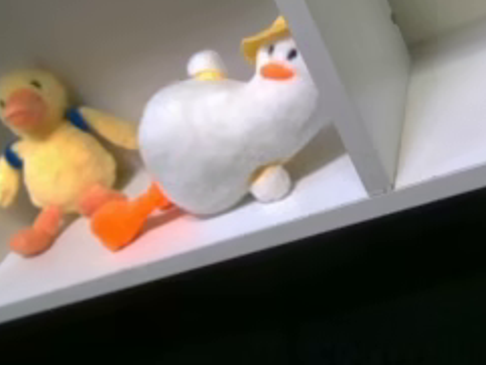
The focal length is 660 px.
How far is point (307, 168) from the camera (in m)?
0.372
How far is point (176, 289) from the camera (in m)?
0.514
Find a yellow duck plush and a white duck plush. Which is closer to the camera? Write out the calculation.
Yellow duck plush: pixel (59, 160), depth: about 46.7 cm
White duck plush: pixel (224, 128), depth: about 34.7 cm
Comparison: 34.7 < 46.7
Answer: white duck plush
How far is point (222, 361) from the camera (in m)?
0.411
